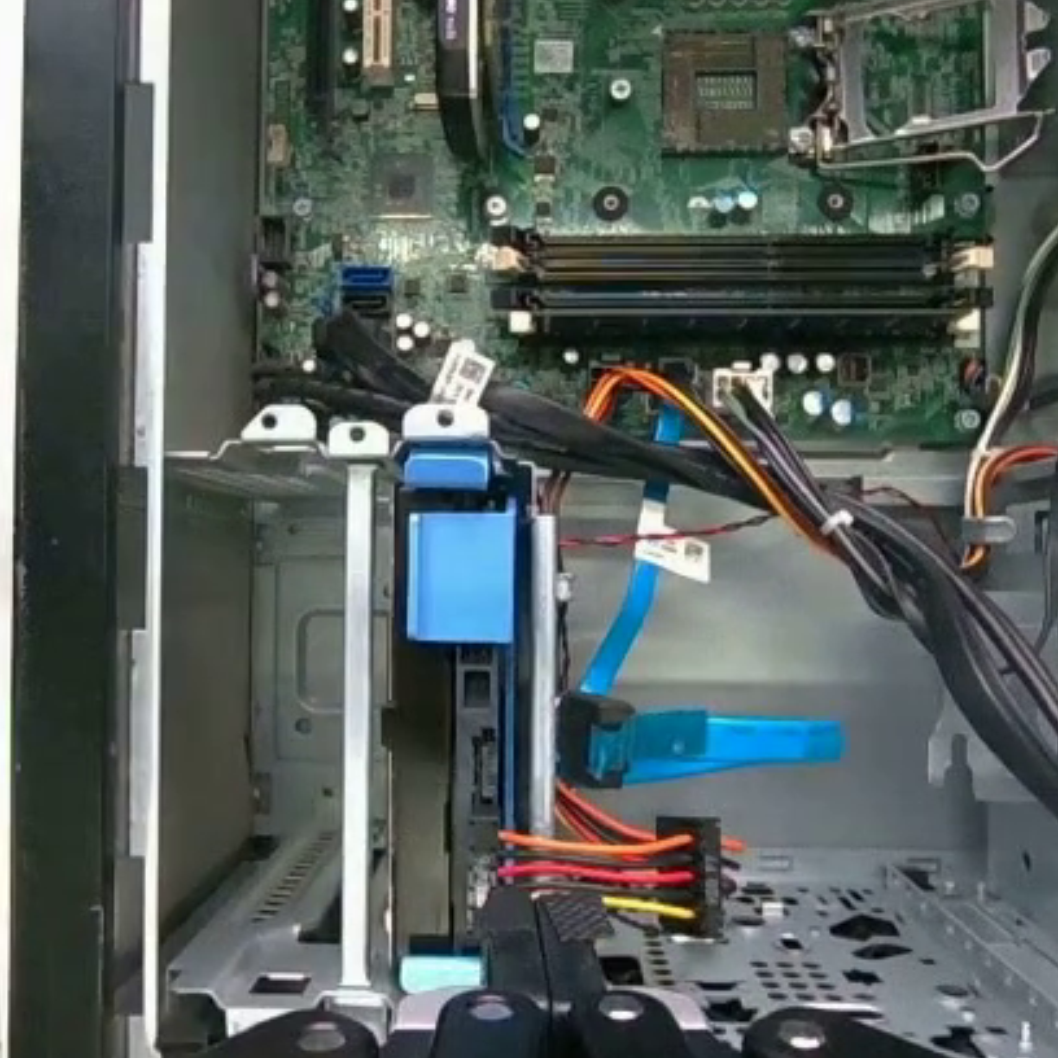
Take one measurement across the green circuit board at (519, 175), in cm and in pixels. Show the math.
True span ≈ 24.1 cm
Endpoints: (263, 171), (981, 183)
Span in pixels = √((981 - 263)² + (183 - 171)²) = 718 px
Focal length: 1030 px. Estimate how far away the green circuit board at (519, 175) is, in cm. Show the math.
Depth = focal length · true span / span in pixels = 1030 · 24.1 / 718 = 34.6 cm
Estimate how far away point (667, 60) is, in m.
0.34
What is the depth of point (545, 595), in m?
0.22
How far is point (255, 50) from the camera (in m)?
0.35
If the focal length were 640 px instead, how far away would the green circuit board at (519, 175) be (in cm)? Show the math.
Depth = focal length · true span / span in pixels = 640 · 24.1 / 718 = 21.5 cm
